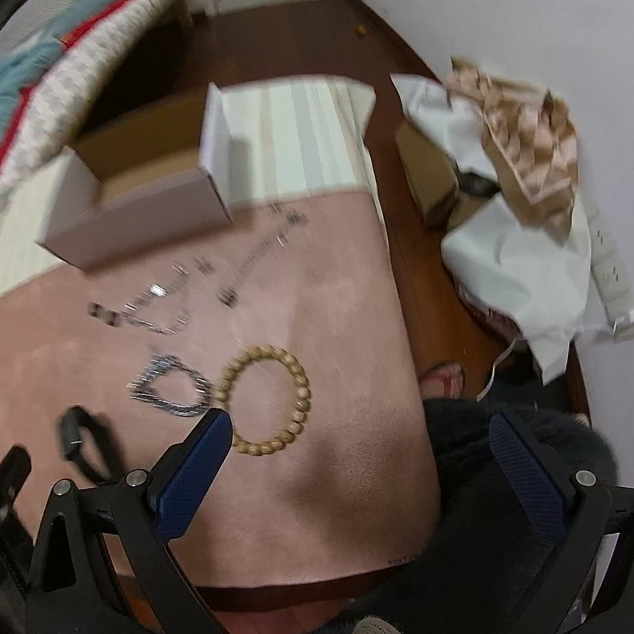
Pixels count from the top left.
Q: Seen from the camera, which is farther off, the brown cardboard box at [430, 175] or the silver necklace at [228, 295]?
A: the brown cardboard box
